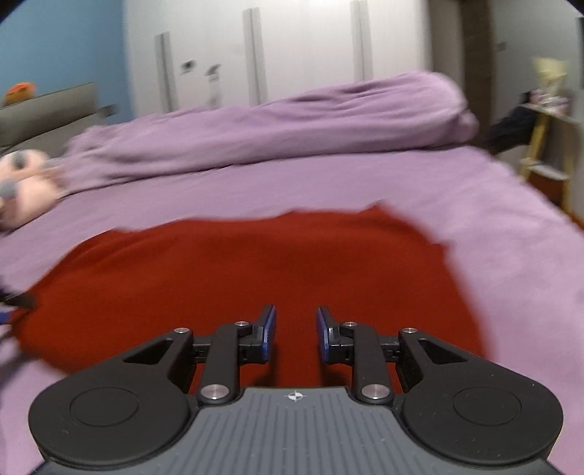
Work out which of the spot at (104, 202) and the spot at (129, 171) is closer to the camera.
[1] the spot at (129, 171) [2] the spot at (104, 202)
Answer: [2] the spot at (104, 202)
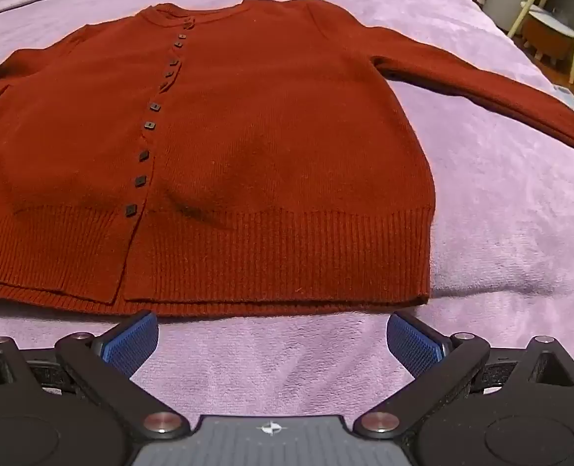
Work out which of the spot at (403, 5) and the spot at (146, 186) is closer to the camera.
[1] the spot at (146, 186) [2] the spot at (403, 5)
Answer: [1] the spot at (146, 186)
